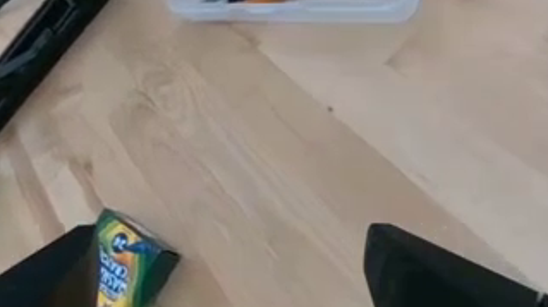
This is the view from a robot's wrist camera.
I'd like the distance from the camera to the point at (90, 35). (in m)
0.567 m
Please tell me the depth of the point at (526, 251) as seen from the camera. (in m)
0.313 m
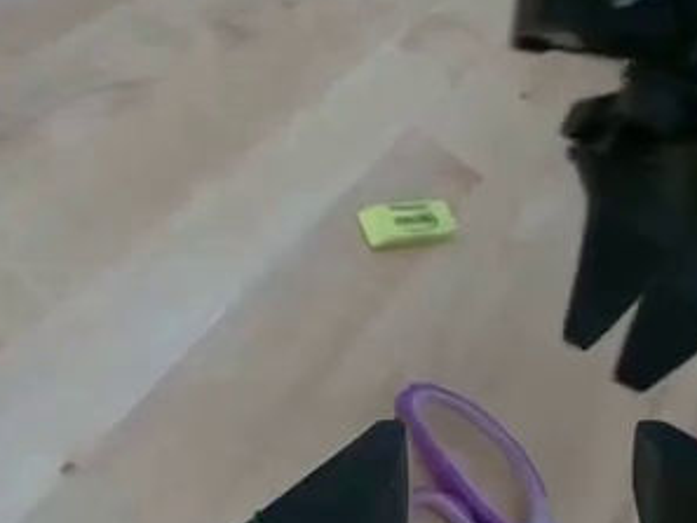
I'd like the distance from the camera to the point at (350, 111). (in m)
0.410 m
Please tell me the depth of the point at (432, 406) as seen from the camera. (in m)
0.321 m
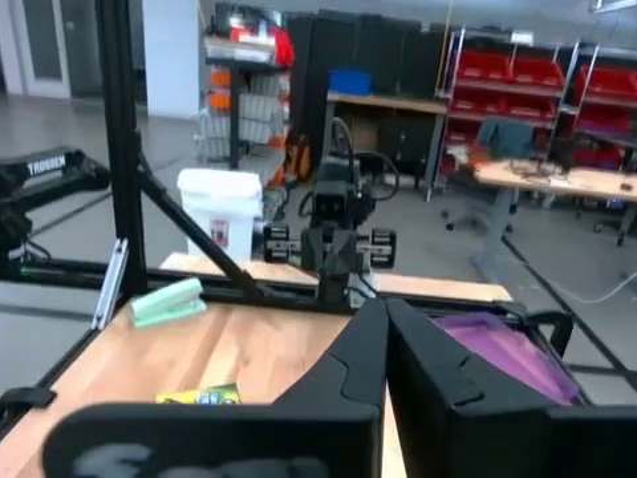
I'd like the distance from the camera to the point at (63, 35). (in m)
5.579 m
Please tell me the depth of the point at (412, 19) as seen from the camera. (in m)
4.310 m
